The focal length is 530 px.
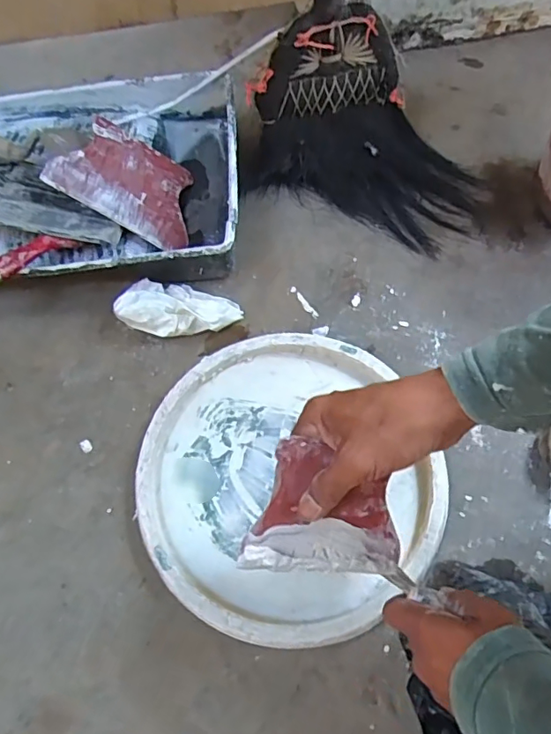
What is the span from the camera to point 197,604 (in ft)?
1.57

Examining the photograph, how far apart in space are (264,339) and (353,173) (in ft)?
0.86

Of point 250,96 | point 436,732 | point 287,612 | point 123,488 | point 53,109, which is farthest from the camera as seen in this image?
point 53,109

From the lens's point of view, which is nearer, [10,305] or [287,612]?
[287,612]

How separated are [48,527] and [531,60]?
2.955 feet

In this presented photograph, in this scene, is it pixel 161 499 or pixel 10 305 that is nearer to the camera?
pixel 161 499

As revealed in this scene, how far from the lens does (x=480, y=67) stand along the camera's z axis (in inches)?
30.51

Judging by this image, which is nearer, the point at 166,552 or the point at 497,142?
the point at 166,552

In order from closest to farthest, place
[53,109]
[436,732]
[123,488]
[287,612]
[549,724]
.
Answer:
[549,724]
[436,732]
[287,612]
[123,488]
[53,109]

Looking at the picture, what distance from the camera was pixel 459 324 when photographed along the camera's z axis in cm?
60.2

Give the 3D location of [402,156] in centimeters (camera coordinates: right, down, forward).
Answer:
(16.3, -27.0, 68.3)

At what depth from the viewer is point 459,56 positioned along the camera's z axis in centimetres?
78.1

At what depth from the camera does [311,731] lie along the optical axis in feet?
1.48

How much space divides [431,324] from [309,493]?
307mm

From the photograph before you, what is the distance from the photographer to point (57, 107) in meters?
0.70

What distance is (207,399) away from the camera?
56.9cm

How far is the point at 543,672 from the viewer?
0.31 metres

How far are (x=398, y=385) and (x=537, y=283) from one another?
36.7 centimetres

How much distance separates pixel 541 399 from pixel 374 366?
253 mm

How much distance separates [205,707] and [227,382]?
299 mm

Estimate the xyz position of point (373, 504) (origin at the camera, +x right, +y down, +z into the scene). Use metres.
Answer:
(0.072, 0.101, 0.392)

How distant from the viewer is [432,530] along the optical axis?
0.49 m

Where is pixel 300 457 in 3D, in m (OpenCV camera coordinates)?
(0.017, 0.063, 0.370)
